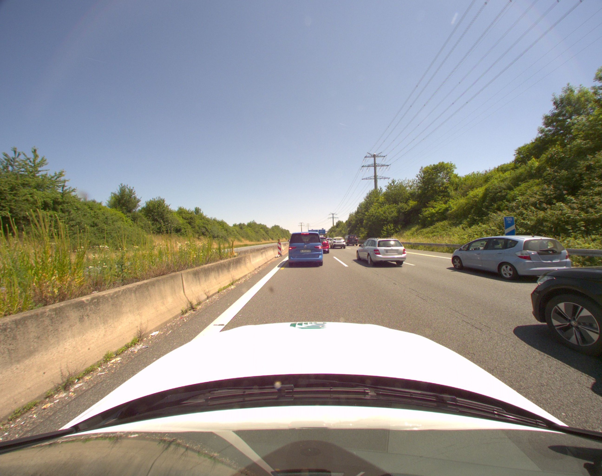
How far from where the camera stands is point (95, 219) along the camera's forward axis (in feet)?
94.5

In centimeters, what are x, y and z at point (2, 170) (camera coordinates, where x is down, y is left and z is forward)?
(-639, 2942, 2189)

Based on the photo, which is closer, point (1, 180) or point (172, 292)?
point (172, 292)

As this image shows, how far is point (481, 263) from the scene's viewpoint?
8.71 meters

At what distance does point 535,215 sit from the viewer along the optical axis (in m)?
15.8

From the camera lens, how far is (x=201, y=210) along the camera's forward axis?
78.6 meters

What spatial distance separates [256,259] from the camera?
12.0 metres

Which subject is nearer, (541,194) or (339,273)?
(339,273)

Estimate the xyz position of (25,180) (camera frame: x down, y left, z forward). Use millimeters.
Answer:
(-5856, 29244, 23572)

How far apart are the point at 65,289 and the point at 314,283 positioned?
5.70 m

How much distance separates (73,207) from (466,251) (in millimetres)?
38584

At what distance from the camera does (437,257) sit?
15.6m

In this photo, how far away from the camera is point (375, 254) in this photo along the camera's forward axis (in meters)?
11.3

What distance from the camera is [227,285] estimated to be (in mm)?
7143

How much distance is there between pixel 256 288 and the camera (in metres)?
7.04

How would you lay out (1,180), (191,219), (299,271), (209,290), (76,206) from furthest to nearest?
(191,219)
(76,206)
(1,180)
(299,271)
(209,290)

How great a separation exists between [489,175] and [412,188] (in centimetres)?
2430

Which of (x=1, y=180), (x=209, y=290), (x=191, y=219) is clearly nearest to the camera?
(x=209, y=290)

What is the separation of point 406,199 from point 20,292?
52.8 m

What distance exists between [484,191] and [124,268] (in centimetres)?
3016

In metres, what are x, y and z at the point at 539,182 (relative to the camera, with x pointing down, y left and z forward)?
(-4.42, -19.47, 18.69)

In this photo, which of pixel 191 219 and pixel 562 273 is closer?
pixel 562 273

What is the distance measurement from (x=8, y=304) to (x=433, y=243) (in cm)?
2644
